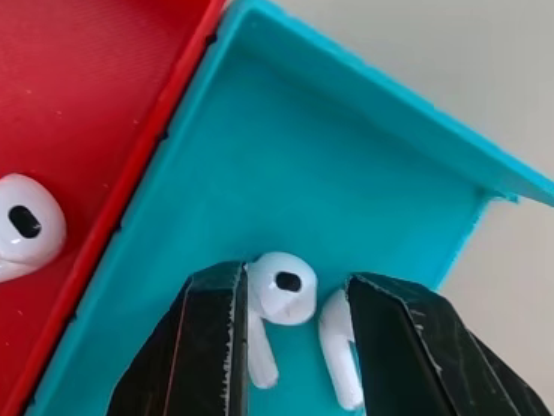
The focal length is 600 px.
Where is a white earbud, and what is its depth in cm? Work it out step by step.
Location: (337, 334)
Opposite edges: (330, 296), (347, 409)
Size in pixels = sqrt((347 - 330)^2 + (409 - 296)^2) = 114 px
Real size ≈ 2.7 cm
Distance from the camera = focal length * real size / size in pixels = 600 * 2.7 / 114 = 14.2 cm
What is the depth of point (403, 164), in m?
0.13
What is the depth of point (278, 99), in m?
0.12
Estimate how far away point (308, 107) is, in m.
0.12
